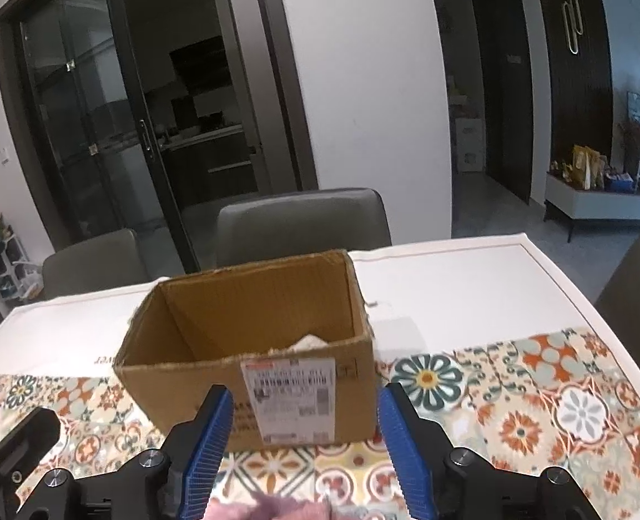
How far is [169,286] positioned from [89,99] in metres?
1.592

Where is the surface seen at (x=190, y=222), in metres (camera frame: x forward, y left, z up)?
(3.073, 1.220, 0.379)

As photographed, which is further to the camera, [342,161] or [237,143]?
[237,143]

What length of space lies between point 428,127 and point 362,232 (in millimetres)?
874

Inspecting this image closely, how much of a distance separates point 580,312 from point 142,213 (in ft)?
6.082

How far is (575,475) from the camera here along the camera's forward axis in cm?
22.2

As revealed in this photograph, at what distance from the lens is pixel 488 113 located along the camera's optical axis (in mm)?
2941

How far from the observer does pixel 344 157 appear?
138.1 cm

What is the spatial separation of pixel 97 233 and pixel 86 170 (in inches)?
15.45

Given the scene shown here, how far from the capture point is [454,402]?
34.4 centimetres

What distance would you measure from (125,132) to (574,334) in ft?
5.992

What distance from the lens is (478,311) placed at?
0.469 meters

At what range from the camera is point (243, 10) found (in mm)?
1201

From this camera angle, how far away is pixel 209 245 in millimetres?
2541

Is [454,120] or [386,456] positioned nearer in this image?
[386,456]

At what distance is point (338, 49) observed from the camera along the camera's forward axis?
3.785ft

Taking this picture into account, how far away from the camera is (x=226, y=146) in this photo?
10.483ft

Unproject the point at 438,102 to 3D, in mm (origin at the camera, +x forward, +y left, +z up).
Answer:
(1244, -486, 654)

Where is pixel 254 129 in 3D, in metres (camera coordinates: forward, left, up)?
(1.556, 0.308, 0.641)

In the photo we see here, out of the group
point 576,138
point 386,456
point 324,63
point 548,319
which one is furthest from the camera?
point 576,138

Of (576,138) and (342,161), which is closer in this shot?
(342,161)

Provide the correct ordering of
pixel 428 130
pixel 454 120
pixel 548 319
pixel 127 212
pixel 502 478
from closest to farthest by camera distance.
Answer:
pixel 502 478
pixel 548 319
pixel 428 130
pixel 127 212
pixel 454 120

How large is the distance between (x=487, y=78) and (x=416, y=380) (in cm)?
345.2
